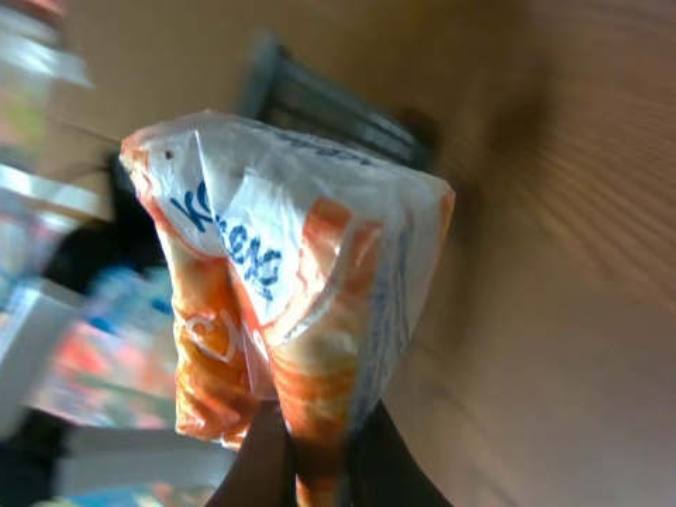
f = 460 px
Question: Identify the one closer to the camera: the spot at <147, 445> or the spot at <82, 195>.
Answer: The spot at <147, 445>.

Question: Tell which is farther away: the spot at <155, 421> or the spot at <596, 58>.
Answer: Farther: the spot at <155, 421>

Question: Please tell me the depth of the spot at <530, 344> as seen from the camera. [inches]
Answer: Around 16.8 in.

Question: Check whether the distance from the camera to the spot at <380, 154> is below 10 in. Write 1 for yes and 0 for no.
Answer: 0

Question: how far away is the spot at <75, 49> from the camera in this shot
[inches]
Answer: 31.3 in or so.

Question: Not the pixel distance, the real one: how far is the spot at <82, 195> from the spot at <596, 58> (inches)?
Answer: Around 36.4 in.

